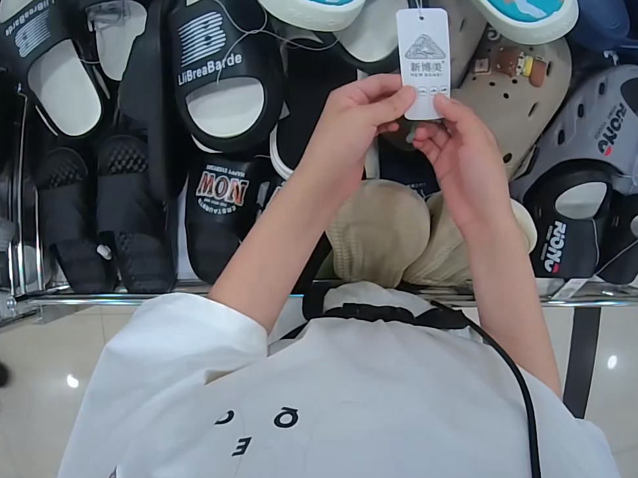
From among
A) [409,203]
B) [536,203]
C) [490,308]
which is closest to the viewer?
[490,308]

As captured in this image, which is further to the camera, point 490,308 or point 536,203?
point 536,203

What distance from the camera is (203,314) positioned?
1.013 feet

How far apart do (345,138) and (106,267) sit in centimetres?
47.8

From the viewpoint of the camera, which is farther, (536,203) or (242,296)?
(536,203)

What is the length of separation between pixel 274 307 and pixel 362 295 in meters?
0.125

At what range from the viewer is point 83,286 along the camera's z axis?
594mm

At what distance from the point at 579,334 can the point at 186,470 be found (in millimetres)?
1596

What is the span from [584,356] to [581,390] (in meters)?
0.142

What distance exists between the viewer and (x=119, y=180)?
517 millimetres

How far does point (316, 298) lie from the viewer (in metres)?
0.441

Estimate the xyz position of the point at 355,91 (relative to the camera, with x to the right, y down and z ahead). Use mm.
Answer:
(29, -119, 309)

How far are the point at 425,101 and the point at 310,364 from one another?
8.72 inches

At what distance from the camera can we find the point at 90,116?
484mm

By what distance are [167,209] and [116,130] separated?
149 mm

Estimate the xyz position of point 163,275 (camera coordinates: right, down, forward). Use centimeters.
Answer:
(-24.3, 5.3, 60.0)

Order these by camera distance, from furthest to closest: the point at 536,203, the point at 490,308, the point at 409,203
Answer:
the point at 536,203 > the point at 409,203 > the point at 490,308

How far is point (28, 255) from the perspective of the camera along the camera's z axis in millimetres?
604

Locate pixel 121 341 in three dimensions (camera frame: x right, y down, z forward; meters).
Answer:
(-0.152, 0.074, 0.275)

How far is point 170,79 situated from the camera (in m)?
0.390

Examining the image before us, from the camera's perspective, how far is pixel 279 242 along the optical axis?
1.021 ft

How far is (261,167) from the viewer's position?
485 mm
